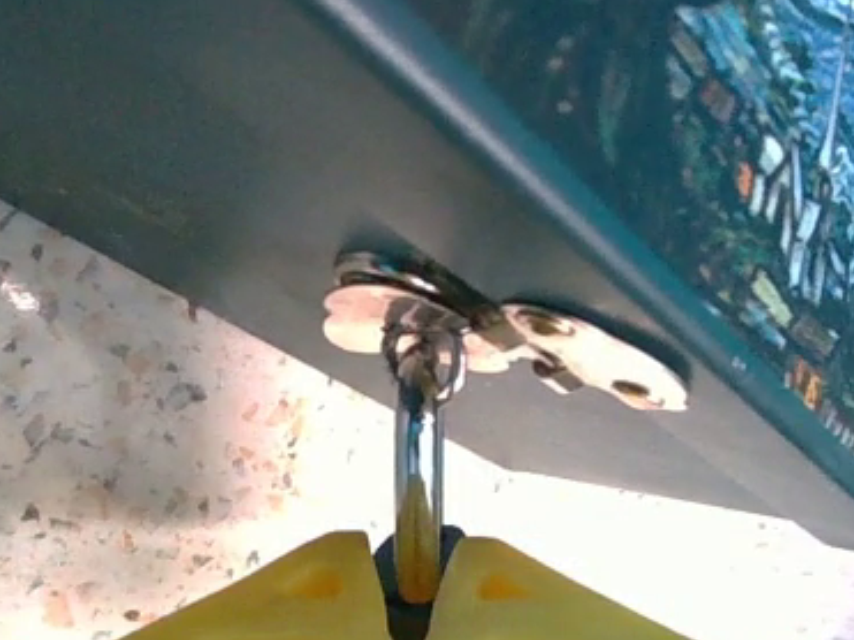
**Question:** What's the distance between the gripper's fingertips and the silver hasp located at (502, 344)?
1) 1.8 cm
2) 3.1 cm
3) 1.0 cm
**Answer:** 2) 3.1 cm

